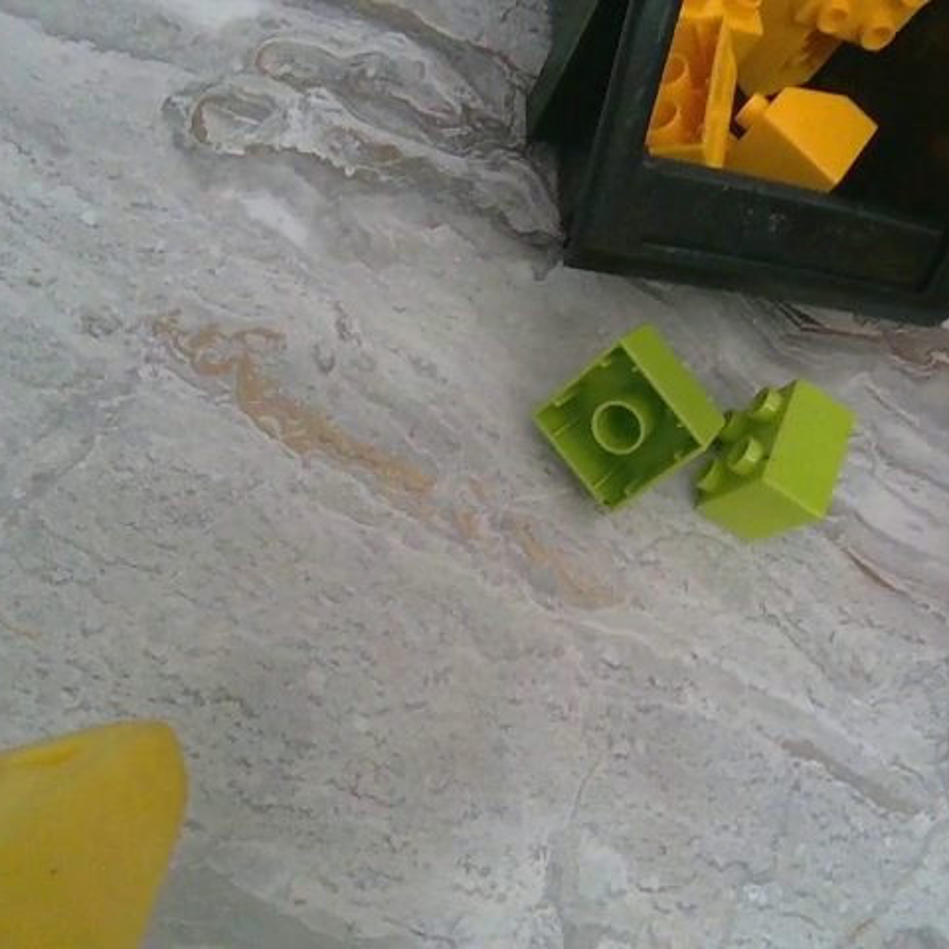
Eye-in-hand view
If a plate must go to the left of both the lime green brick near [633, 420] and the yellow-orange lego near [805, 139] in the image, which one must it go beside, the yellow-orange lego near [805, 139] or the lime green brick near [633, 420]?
the lime green brick
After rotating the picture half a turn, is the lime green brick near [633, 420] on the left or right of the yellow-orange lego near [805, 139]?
right
